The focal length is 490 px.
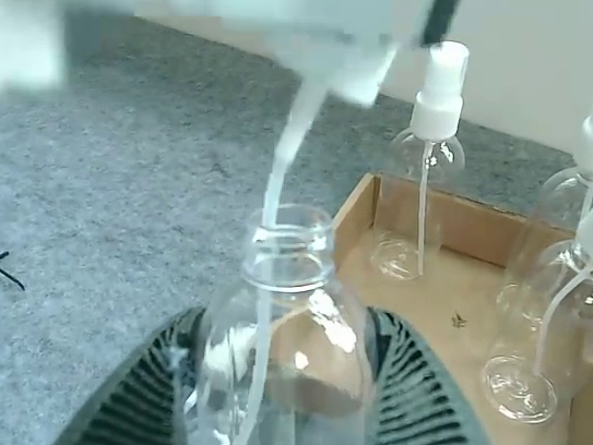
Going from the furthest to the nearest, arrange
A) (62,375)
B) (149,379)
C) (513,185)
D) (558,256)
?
(513,185) > (62,375) > (558,256) > (149,379)

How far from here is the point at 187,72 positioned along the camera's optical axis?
512mm

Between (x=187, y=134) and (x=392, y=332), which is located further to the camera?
(x=187, y=134)

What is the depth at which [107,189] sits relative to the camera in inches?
14.36

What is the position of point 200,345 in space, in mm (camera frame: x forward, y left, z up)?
(108, 21, -27)

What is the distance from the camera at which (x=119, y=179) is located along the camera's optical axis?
0.375m

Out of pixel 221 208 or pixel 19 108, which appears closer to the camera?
pixel 221 208

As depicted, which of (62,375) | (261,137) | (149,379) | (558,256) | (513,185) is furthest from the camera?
(261,137)

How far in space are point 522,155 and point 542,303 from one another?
0.801 ft

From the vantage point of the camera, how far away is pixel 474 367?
260 mm

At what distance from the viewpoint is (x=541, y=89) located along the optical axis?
40.7 cm

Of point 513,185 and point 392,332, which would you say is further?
point 513,185

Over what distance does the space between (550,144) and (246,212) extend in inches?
10.80

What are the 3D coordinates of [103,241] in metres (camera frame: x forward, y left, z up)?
(0.324, 0.126, -0.013)

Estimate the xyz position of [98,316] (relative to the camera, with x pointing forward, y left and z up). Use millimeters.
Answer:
(279, 111, -53)

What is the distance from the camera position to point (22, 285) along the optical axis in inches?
11.57

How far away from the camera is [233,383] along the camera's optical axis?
105 millimetres

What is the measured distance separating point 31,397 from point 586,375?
0.854ft

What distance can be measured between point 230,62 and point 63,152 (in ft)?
0.692

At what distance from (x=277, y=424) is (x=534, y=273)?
14.6cm

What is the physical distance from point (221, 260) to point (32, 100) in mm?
279

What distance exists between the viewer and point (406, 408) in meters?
0.089

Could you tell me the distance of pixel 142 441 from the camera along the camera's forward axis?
0.084 m
